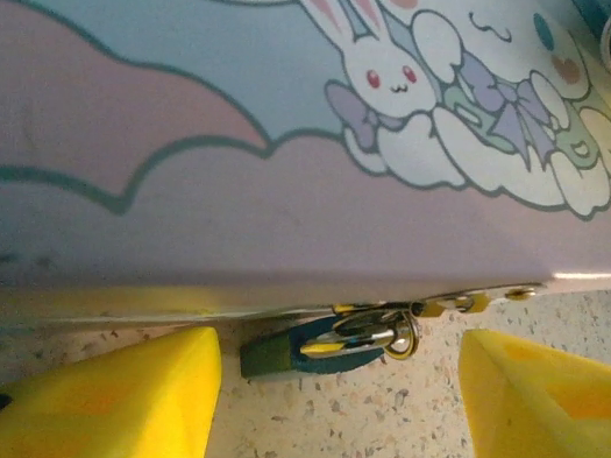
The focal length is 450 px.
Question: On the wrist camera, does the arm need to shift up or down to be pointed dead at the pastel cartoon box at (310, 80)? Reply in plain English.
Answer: Up, toward the pastel cartoon box at (310, 80).

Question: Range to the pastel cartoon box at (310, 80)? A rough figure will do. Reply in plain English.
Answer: It's 2 inches away.

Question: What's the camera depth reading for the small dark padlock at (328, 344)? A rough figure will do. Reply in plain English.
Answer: Around 3 inches.

